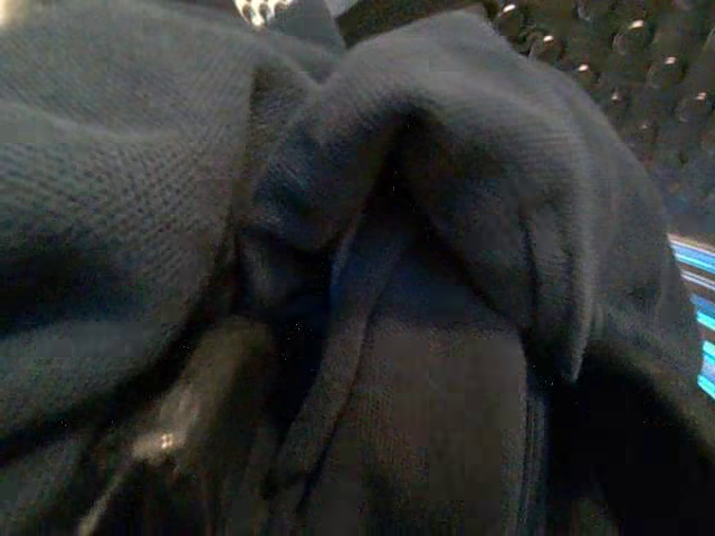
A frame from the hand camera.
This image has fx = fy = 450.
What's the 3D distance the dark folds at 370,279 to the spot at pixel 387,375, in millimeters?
17 mm

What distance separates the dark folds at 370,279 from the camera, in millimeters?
78 mm

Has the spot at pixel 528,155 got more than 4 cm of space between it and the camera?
Yes

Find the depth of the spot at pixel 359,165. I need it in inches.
2.6 in

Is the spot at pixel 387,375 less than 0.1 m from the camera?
Yes

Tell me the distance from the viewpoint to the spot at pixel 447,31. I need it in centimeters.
7.4 cm

